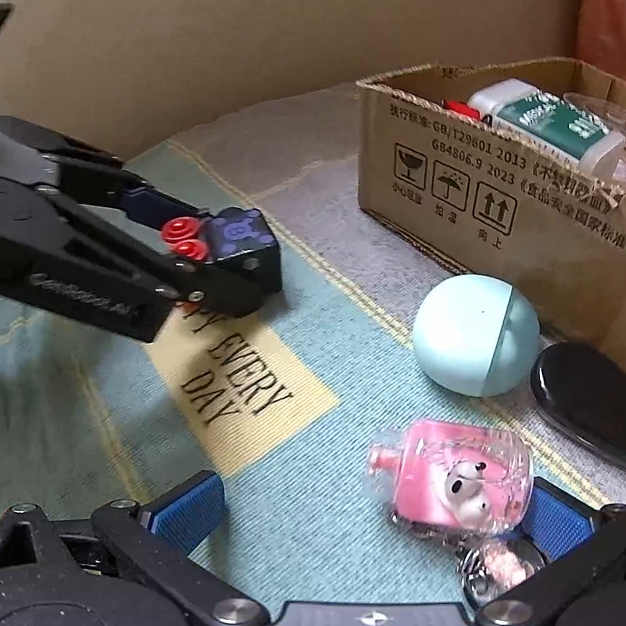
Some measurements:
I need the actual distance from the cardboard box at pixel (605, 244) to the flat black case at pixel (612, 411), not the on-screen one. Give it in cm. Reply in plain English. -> The real-world distance between the cardboard box at pixel (605, 244) and the flat black case at pixel (612, 411) is approximately 6.5 centimetres.
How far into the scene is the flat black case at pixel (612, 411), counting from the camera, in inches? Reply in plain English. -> The flat black case at pixel (612, 411) is at a depth of 6.5 inches.
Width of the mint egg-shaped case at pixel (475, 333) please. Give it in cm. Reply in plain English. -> The real width of the mint egg-shaped case at pixel (475, 333) is roughly 5.0 centimetres.
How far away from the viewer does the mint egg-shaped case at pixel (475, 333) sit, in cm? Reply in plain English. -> Looking through the camera, the mint egg-shaped case at pixel (475, 333) is about 17.2 centimetres away.
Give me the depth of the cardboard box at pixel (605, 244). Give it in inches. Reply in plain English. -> The range from the camera to the cardboard box at pixel (605, 244) is 5.9 inches.
